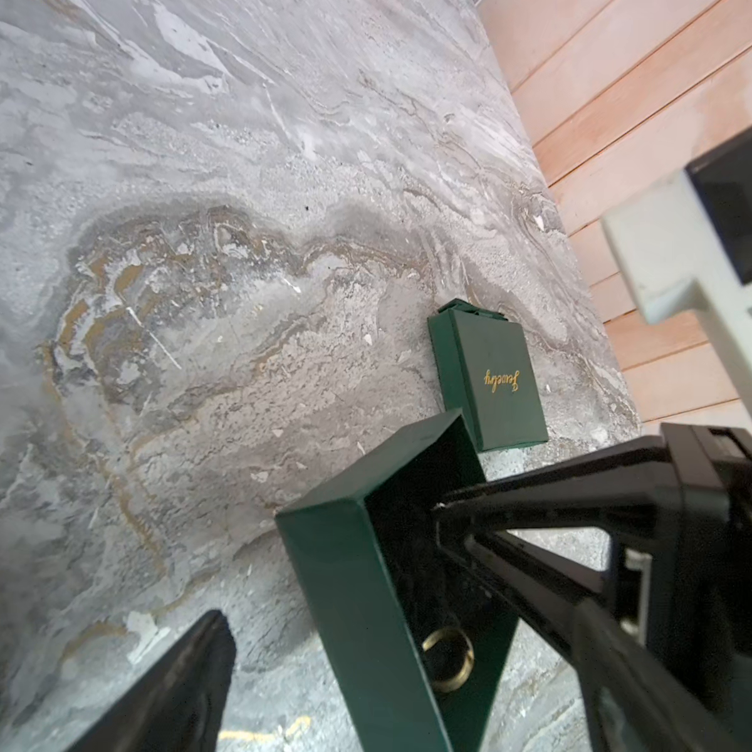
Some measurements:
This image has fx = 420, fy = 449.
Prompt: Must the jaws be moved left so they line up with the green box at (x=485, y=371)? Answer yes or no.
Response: no

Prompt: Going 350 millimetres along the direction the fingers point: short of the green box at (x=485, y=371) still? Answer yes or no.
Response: no

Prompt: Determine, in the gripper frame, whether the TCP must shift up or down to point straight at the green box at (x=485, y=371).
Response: down

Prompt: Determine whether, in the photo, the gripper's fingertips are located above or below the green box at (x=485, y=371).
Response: below

